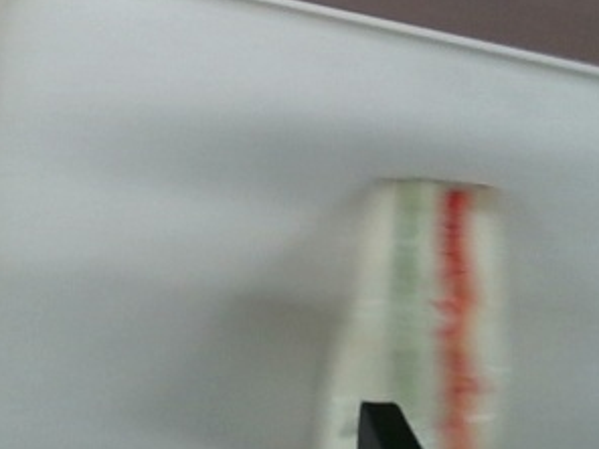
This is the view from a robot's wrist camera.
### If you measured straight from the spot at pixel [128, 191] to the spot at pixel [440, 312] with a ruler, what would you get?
~141 millimetres

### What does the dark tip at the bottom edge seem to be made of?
Possibly black plastic or rubber

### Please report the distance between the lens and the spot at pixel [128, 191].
~341 millimetres

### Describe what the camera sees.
The view is blurry and mostly filled by a plain, pale grey-white surface with soft shadows. A long cream-coloured object with a green stripe and a red stripe lies towards the lower right, with a dark pointed tip in front of it at the bottom edge. A strip of brown shows in the top right corner beyond a pale edge.

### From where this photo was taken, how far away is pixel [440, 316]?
~335 millimetres

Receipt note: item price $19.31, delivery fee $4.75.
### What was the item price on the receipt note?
$19.31

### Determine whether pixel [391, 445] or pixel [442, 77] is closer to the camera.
Pixel [391, 445]

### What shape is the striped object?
Long and roughly rectangular

